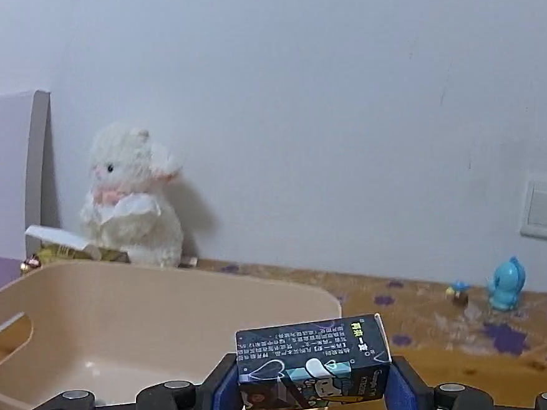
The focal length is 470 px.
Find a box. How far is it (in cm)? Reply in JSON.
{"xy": [300, 366], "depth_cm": 13.0}
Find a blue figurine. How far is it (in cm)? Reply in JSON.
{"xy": [508, 279], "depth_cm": 58.9}
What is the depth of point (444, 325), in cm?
56.6
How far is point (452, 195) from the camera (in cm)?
64.2
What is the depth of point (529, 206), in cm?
62.5
